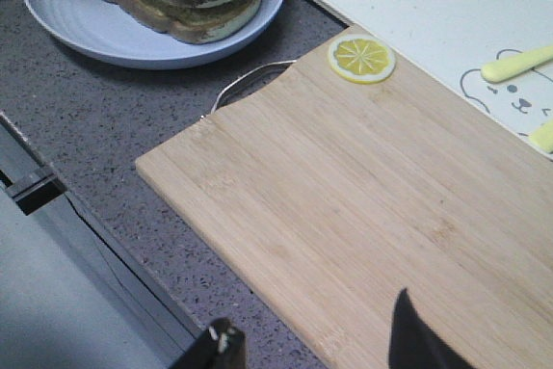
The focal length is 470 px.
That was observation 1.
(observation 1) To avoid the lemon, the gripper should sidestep left.
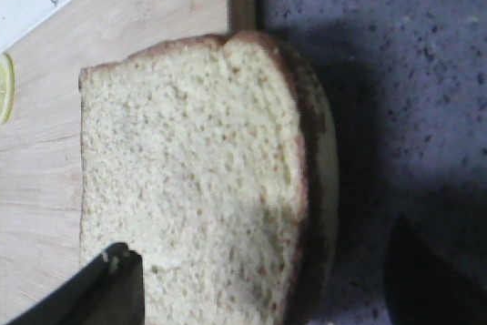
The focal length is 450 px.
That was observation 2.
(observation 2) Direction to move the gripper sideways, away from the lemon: right.
